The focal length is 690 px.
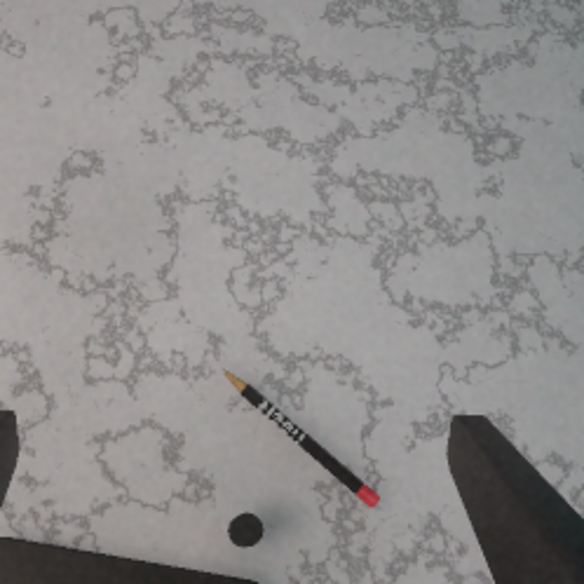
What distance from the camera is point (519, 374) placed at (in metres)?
0.433

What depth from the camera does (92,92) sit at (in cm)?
45.8

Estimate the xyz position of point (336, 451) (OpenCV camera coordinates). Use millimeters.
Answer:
(24, 89, 400)

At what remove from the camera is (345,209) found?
455 mm

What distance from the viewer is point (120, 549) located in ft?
1.190

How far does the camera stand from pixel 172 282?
0.419 m

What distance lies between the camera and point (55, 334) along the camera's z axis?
396mm

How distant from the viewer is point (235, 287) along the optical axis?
42.5 cm

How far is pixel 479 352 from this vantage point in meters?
0.434
